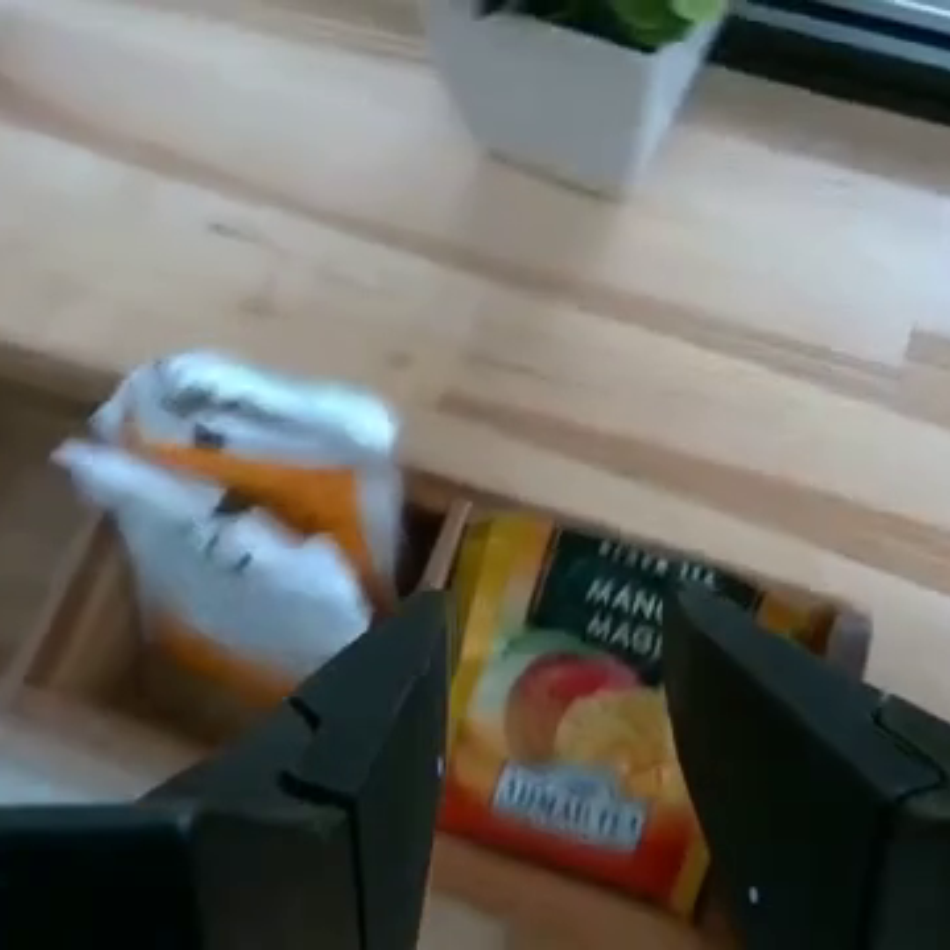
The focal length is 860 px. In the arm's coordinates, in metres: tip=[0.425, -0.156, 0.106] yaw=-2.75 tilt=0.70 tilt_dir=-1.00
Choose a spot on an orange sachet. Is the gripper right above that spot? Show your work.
Orange sachet: pixel (550, 727)
Going straight down, the gripper lands at: (582, 675)
Gap right in the picture ≈ -0.007 m
Gap up in the picture ≈ -0.010 m
Picture right, in the arm's axes = (cos(yaw), sin(yaw)) = (cos(-2.75), sin(-2.75)) = (-0.924, -0.382)
Picture up, in the arm's axes = (-sin(yaw), cos(yaw)) = (0.382, -0.924)
Move = gap right × picture right + gap up × picture up = -0.007 × (-0.924, -0.382) + (-0.010) × (0.382, -0.924) = (0.003, 0.012) m
New position = tip + move = (0.425, -0.156) + (0.003, 0.012) = (0.428, -0.144) m
Length of the move = √(0.003² + 0.012²) = 0.012 m
Lined up (within 0.02 m)? 0.012 < 0.02, so yes
